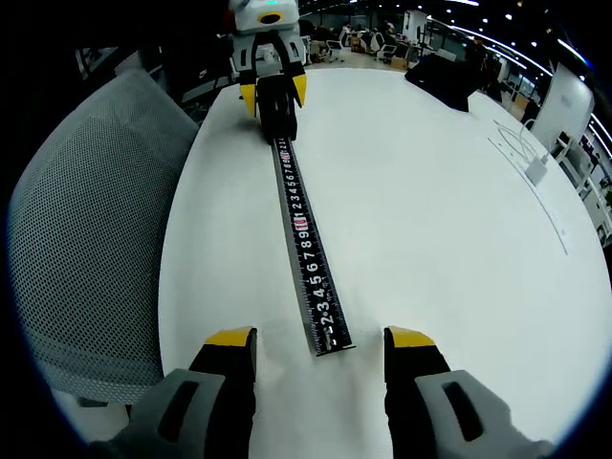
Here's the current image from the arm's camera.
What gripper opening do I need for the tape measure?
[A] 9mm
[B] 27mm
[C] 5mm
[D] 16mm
B
